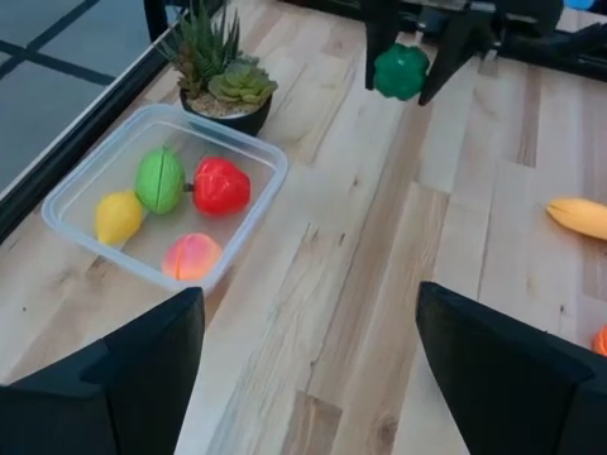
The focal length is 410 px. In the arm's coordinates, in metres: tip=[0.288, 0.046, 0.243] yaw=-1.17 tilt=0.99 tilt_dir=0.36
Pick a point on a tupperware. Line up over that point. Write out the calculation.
Tupperware: at (79, 191)
Where the gripper would land: (264, 454)
Offset right in the image ≈ -0.173 m
Offset up in the image ≈ 0.199 m
Image right, in the arm's axes = (cos(yaw), sin(yaw)) = (cos(-1.17), sin(-1.17)) = (0.390, -0.921)
Image up, in the arm's axes = (-sin(yaw), cos(yaw)) = (0.921, 0.390)
Move = offset right · image right + offset up · image up = -0.173 · (0.390, -0.921) + 0.199 · (0.921, 0.390) = (0.116, 0.237) m
Goal = tip + move = (0.288, 0.046) + (0.116, 0.237) = (0.404, 0.283) m
Distance to move = √(0.116² + 0.237²) = 0.264 m
Already lined up (within 0.02 m)? 0.264 ≥ 0.02, so no
